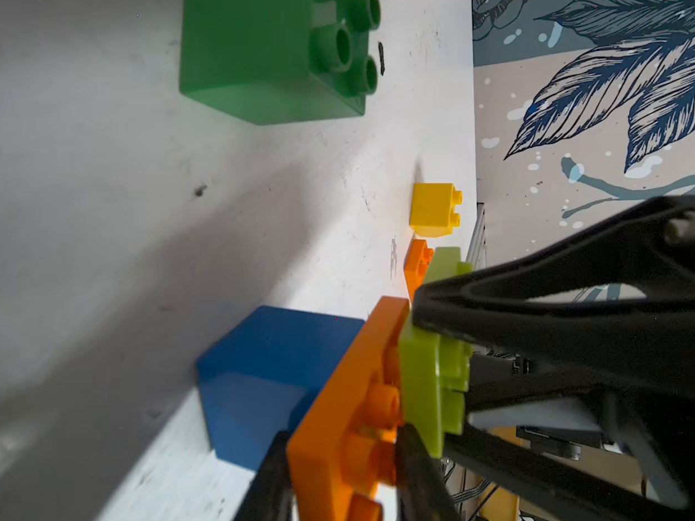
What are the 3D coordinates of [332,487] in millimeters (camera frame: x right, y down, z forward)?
(-3, 40, 74)

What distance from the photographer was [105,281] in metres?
0.08

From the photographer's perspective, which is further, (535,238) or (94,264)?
(535,238)

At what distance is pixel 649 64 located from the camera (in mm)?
478

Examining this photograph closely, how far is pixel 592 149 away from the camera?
559 millimetres

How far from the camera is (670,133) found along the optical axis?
512mm

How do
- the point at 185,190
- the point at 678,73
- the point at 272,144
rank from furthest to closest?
the point at 678,73
the point at 272,144
the point at 185,190

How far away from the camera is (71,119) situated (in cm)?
6.9

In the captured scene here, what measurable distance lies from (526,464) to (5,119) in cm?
12.7

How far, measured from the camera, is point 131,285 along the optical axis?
0.09m

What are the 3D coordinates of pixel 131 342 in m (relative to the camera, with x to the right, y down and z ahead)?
(-0.050, 0.018, 0.088)

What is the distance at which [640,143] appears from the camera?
53.1 cm

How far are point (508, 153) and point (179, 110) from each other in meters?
0.61

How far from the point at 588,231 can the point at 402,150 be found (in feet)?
0.55

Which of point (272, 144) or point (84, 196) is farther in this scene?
point (272, 144)

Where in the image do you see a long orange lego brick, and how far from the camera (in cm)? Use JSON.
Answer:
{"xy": [346, 424], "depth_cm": 7.8}

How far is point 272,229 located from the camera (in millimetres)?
130

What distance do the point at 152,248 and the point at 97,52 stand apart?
41mm
